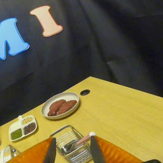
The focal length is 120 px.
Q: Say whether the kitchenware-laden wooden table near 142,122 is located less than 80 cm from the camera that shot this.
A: Yes
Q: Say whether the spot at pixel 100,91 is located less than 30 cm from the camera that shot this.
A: No
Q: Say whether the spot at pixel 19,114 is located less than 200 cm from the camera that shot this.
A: Yes
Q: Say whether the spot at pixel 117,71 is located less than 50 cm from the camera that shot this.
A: No
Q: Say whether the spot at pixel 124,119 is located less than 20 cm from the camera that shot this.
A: No
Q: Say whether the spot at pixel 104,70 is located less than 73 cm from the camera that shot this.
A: No
